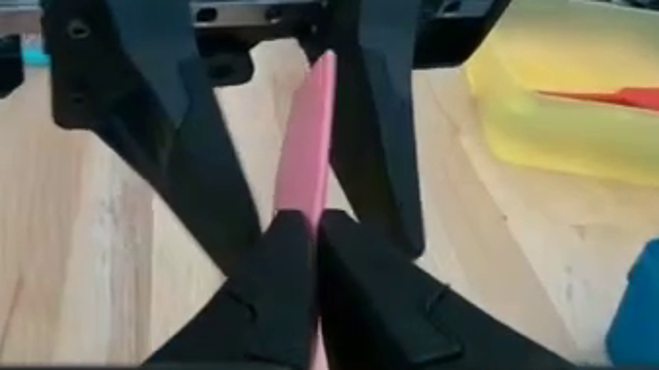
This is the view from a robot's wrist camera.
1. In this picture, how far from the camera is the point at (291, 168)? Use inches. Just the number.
4.5
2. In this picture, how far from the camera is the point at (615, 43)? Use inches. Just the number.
24.5
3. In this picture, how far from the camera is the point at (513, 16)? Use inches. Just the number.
24.0
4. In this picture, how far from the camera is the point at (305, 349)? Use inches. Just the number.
2.5
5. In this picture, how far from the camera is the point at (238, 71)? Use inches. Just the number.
7.8
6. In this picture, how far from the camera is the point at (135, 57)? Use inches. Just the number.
5.2
